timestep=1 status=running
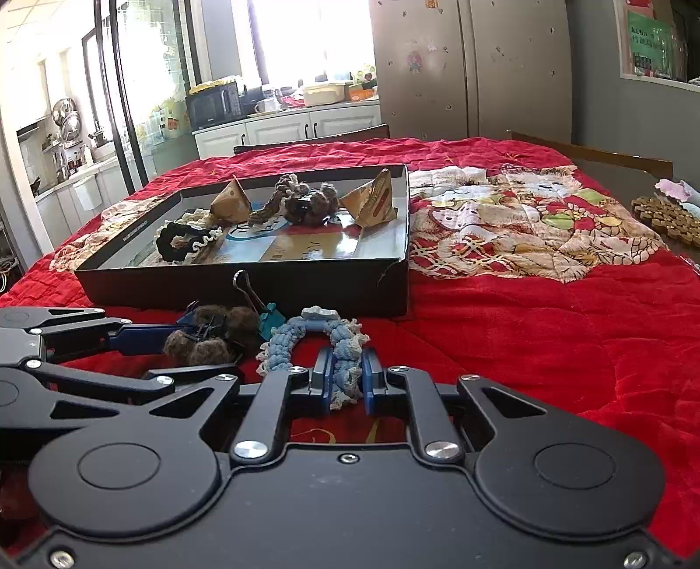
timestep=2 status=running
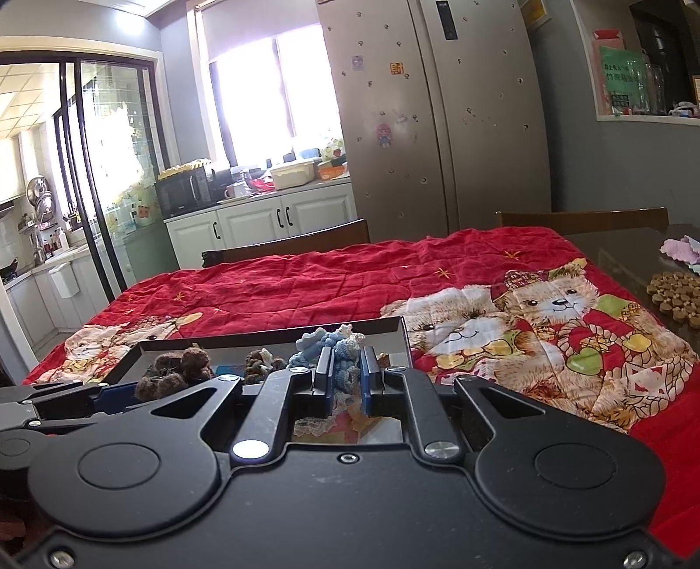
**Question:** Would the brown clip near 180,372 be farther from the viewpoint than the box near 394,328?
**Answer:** No

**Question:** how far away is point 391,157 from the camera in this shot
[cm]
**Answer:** Around 131.1 cm

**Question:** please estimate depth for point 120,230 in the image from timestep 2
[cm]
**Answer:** Around 176.1 cm

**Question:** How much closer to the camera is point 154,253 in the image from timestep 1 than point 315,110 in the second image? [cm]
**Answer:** 168.8 cm

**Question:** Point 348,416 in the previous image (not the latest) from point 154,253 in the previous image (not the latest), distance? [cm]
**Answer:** Around 30.2 cm

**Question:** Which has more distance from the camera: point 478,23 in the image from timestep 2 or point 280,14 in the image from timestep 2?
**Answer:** Point 280,14 in the image from timestep 2

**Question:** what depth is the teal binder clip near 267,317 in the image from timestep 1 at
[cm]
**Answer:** Around 19.4 cm

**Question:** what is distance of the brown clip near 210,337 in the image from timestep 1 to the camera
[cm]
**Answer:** Around 16.9 cm

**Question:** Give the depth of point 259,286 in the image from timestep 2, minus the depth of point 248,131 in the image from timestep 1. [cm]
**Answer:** -135.9 cm

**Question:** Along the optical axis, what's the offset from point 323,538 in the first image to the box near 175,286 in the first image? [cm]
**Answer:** Around 18.4 cm

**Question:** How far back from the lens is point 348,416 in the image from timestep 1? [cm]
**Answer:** Around 13.8 cm

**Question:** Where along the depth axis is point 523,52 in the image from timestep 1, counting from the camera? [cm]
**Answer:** Around 100.9 cm

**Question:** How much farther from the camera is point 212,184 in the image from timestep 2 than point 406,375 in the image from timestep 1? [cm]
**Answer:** 181.7 cm

